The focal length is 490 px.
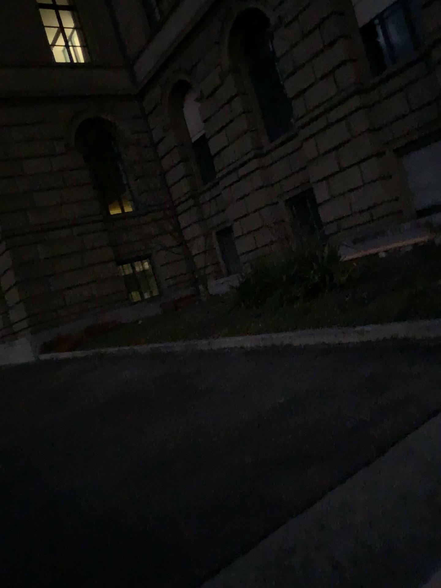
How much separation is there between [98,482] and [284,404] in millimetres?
1221

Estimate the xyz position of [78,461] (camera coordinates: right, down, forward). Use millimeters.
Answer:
(-928, 1144, 3199)

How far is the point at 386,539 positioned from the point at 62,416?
3.93 metres

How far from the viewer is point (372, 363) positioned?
3.51 m

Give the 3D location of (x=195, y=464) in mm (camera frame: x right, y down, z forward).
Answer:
(-126, 926, 2555)

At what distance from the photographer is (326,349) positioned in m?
4.43

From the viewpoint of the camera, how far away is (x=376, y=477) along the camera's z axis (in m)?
1.86

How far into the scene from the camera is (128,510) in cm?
223

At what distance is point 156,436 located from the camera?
3.26 meters

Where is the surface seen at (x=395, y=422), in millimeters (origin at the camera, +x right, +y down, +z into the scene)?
(836, 642, 2314)

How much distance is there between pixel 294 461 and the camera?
2.22 metres

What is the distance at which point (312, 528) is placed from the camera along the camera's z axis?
65.1 inches

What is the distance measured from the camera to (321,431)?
249 cm

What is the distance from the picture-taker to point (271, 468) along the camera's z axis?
2223 mm

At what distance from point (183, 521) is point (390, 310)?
10.1 feet
